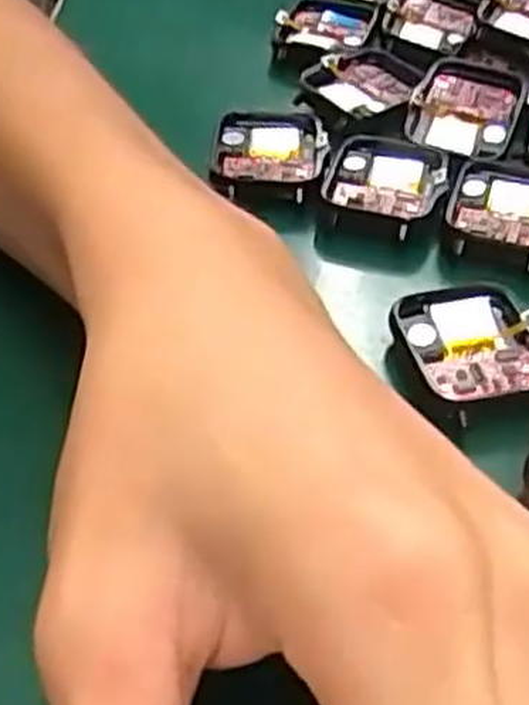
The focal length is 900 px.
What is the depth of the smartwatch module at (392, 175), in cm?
29.1
